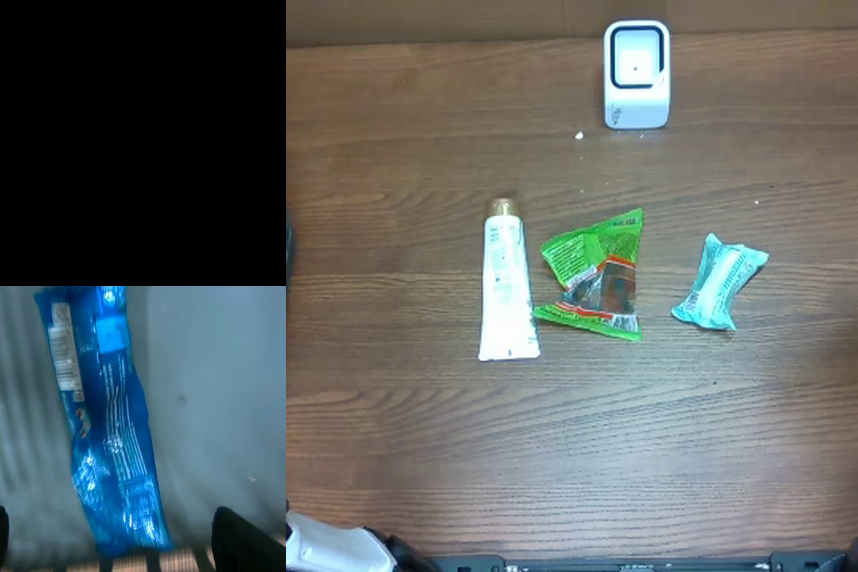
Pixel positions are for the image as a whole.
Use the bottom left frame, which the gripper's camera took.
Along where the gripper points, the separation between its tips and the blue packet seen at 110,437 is 8 cm.
